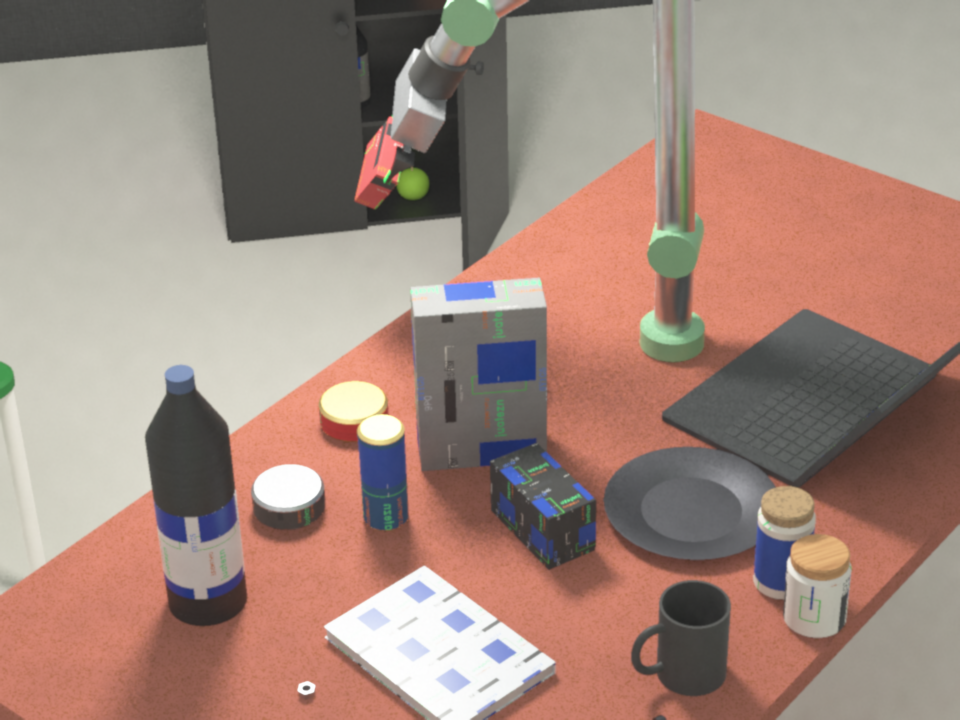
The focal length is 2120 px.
Measured from the camera, the farther of the bottle located at (195,505) and the can located at (350,408) is the can.
The additional distance from the camera to point (831,61), beyond the jar located at (779,535), is 2.79 meters.
Between point (47,170) and point (426,481), the one closer to the camera is point (426,481).
In the real scene, the bottle located at (195,505) and the box located at (479,371) are separated by 0.40 meters, point to point.
The distance between the lens and the box located at (479,371) is 2.46 meters.
